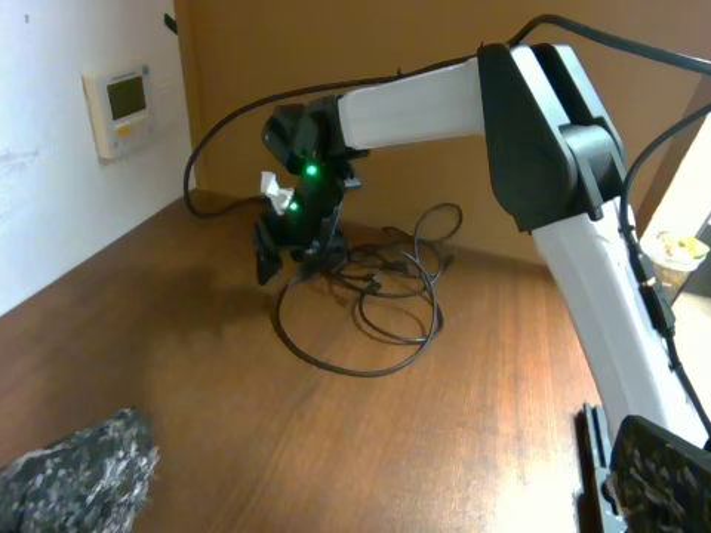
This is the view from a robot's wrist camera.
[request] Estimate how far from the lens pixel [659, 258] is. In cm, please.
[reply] 205.8
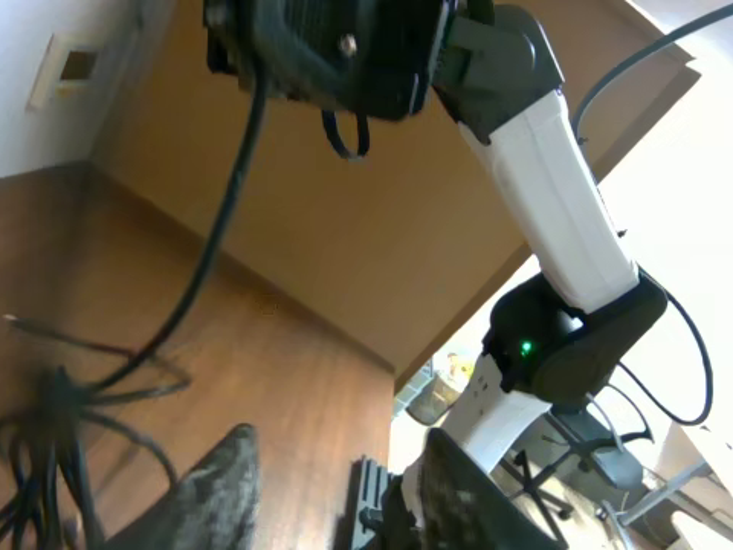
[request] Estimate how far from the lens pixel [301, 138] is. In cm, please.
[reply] 96.1
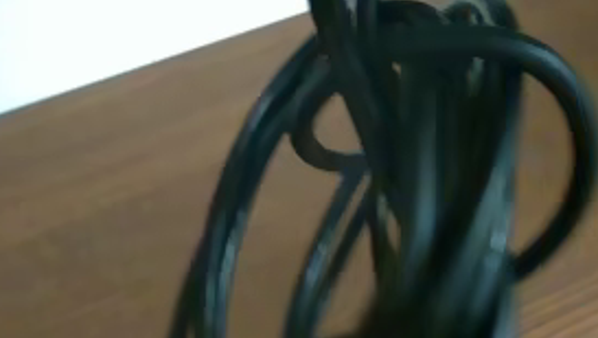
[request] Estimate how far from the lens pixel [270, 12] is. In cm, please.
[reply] 72.8
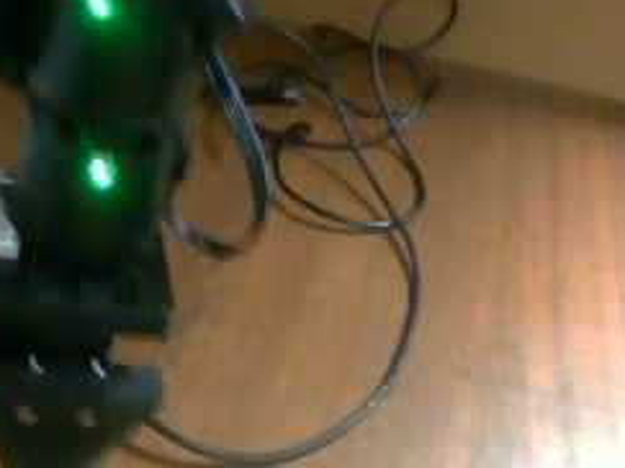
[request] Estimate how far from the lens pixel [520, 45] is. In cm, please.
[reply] 82.9
